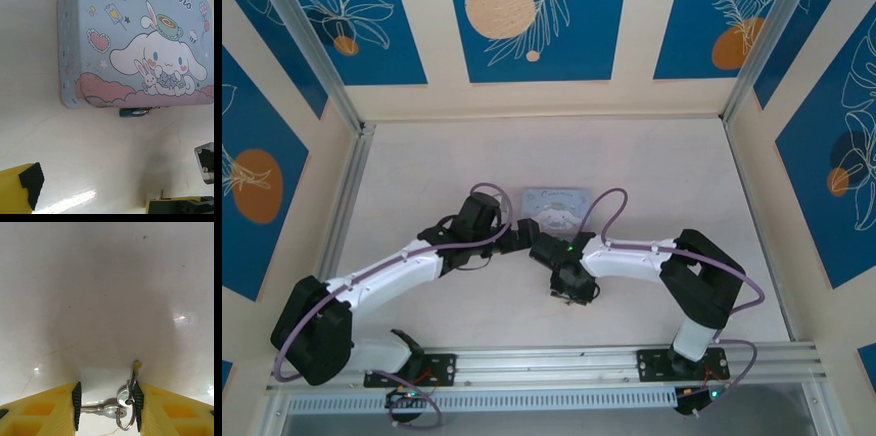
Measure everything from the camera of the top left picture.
jaw tips to the pale blue cartoon tin located at [133, 53] forward along the gripper's pointing direction: 8.4 centimetres.
the pale blue cartoon tin located at [133, 53] horizontal offset from tool tip: 0.5 centimetres right.
tool tip to the padlock located at [133, 112] along axis: 10.9 centimetres.
the padlock located at [133, 112] left/right from fingers: 0.8 centimetres right.
